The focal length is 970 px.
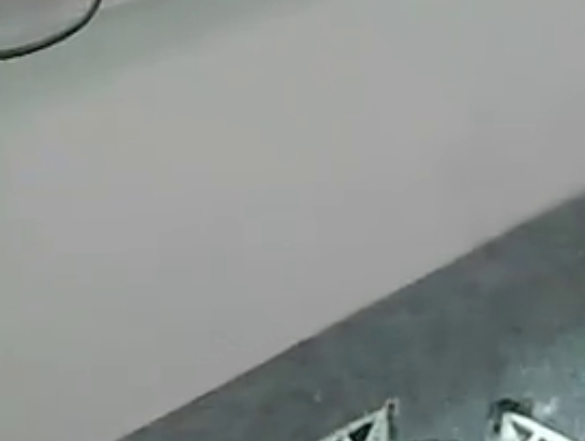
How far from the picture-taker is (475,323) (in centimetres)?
57.3

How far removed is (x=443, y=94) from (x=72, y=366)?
25.0 cm

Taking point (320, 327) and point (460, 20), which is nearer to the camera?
point (460, 20)

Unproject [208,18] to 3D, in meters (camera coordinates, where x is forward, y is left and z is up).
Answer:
(0.466, 0.037, 0.092)

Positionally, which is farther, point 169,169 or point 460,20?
point 460,20

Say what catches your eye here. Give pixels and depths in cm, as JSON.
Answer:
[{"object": "pale wall", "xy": [283, 139], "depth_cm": 51.6}]

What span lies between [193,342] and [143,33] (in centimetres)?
17.4

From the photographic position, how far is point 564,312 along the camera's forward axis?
568 mm

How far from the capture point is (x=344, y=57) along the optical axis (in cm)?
51.3

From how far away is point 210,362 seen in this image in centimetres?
55.6

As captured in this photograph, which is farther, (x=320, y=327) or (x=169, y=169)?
(x=320, y=327)

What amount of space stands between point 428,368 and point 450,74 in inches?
6.62

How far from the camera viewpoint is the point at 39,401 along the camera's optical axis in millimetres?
509

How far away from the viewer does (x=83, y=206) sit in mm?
476

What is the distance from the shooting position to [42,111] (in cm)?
44.6

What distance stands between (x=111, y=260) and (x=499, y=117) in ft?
0.818

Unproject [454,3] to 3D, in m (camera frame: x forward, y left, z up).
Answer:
(0.534, -0.088, 0.118)

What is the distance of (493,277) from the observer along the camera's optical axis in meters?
0.605
